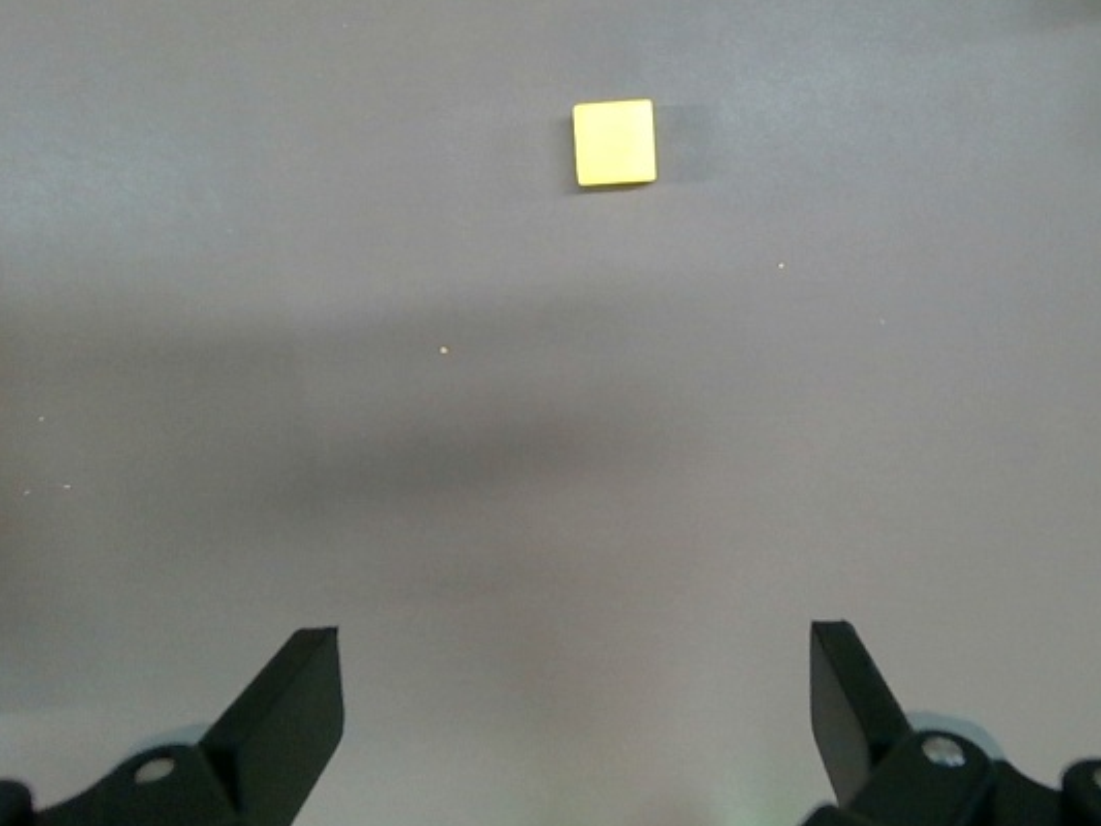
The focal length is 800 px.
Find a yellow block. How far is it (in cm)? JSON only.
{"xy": [612, 129], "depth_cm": 50.1}
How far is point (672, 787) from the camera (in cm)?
64.3
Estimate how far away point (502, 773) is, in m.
0.65
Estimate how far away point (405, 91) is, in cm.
54.1
